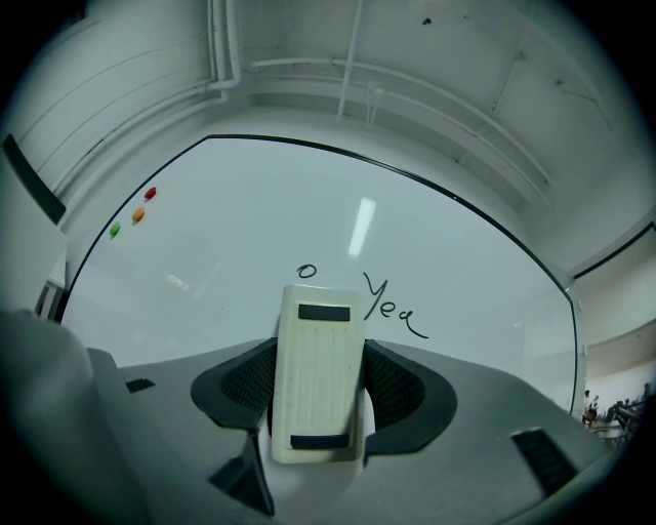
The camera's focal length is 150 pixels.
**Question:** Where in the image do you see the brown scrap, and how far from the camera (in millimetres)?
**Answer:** This photo doesn't show any brown scrap.

**Question:** How much distance separates the camera from the cream-white whiteboard eraser?
**Answer:** Roughly 79 mm.

